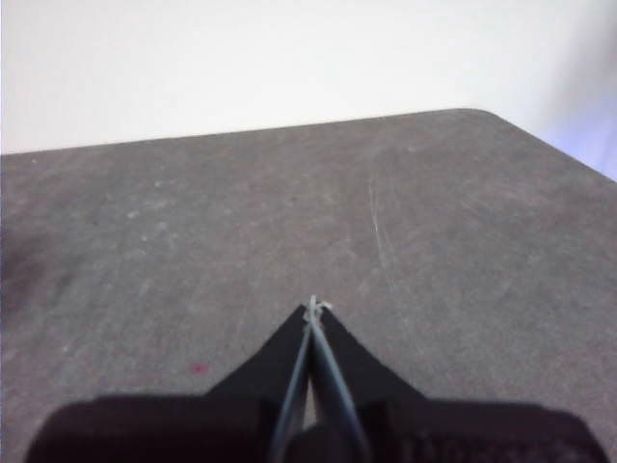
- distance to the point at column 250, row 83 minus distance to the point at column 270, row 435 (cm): 63
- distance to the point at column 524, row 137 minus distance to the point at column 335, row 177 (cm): 10
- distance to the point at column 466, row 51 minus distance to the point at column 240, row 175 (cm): 13
